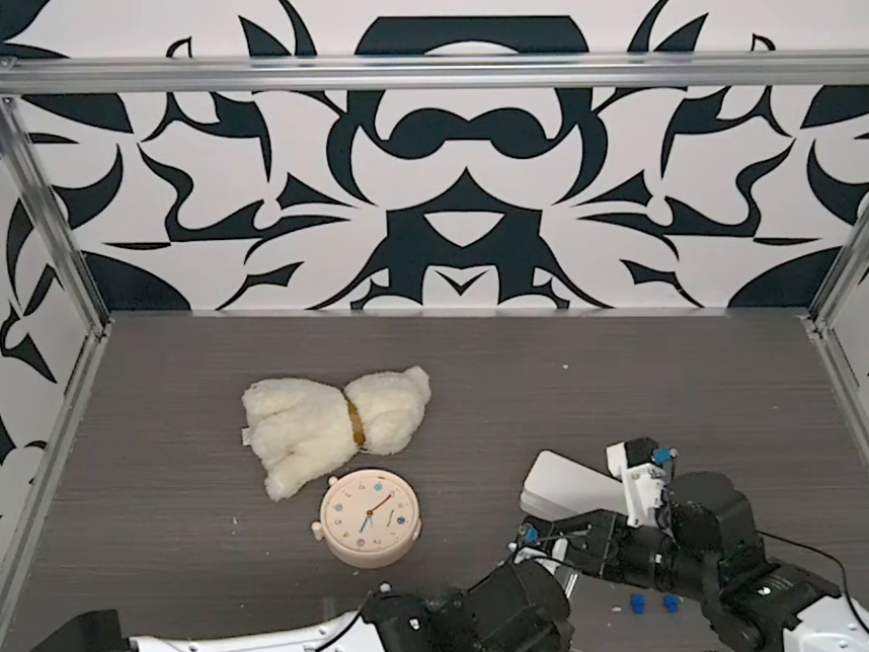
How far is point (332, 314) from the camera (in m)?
1.265
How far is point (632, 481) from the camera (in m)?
0.774
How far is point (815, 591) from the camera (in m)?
0.612
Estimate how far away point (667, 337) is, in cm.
123.7
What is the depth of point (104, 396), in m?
1.166
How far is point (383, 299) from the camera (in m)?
1.246
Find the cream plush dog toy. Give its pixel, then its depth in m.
(298, 429), 0.964 m
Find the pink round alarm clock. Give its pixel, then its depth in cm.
(370, 516), 96.9 cm
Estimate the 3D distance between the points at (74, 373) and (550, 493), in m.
0.777
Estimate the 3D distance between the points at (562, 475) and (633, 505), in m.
0.231
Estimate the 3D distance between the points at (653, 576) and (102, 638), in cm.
48.1
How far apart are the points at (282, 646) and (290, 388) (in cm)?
53.1
